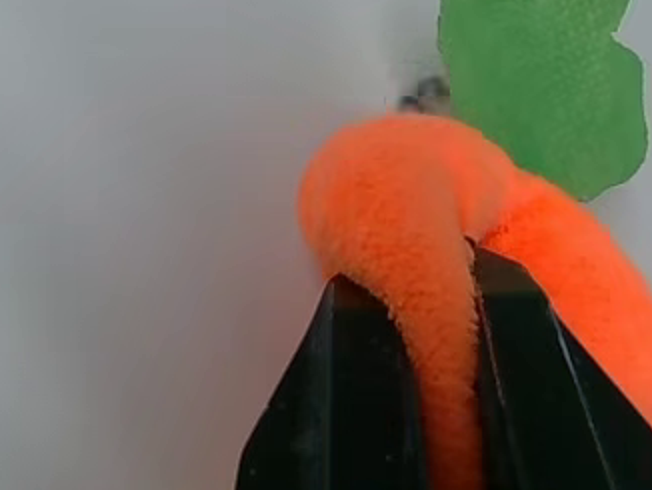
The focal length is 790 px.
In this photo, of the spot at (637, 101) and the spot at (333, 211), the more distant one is the spot at (637, 101).
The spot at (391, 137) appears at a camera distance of 0.096 m.
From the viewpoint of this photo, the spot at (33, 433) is 0.121 m away.
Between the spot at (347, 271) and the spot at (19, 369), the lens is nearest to the spot at (347, 271).
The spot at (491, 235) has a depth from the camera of 0.096 m.
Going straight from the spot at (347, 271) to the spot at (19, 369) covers 0.066 m.
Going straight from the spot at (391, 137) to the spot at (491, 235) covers 0.017 m.
